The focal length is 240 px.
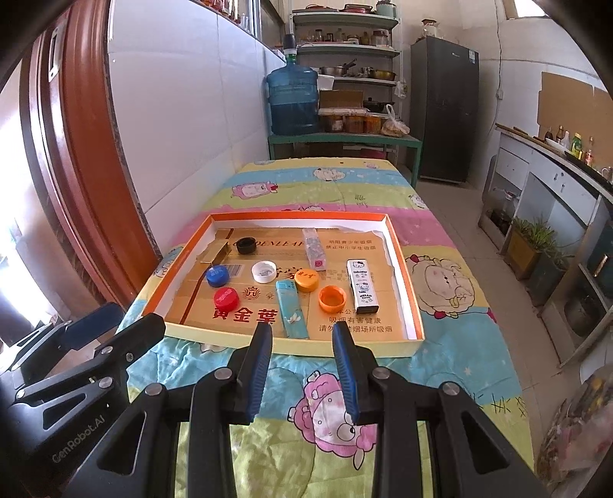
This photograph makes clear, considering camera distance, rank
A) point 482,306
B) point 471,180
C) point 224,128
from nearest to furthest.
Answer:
point 482,306 < point 224,128 < point 471,180

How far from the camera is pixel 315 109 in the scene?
3.404ft

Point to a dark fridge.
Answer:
(444,107)

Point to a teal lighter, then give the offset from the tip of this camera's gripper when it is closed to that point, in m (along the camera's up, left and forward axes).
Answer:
[292,308], offset (-0.007, 0.015, 0.118)

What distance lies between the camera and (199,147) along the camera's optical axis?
0.471m

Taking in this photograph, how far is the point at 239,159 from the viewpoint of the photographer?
2.420 ft

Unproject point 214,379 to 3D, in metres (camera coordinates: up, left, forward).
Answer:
(-0.040, 0.032, 0.073)

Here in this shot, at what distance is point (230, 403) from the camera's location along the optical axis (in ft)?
0.217

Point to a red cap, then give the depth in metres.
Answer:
(226, 298), 0.260 metres

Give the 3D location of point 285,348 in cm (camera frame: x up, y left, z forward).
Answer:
(-7.5, 1.8, 20.8)

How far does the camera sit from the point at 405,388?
0.223 ft

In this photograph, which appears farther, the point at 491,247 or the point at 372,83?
the point at 372,83

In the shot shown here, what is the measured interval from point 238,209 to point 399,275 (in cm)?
33.8

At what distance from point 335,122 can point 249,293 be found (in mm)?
1144

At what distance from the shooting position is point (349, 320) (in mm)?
247

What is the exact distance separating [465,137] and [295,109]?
5.663 ft

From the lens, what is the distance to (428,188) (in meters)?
1.823

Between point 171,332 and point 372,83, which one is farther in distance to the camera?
point 372,83

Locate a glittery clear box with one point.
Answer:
[314,249]

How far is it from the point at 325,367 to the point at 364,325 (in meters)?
0.065

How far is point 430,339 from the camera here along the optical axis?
0.721 ft

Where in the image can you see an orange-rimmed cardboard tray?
[326, 349]

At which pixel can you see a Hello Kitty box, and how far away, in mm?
[362,284], 268 mm
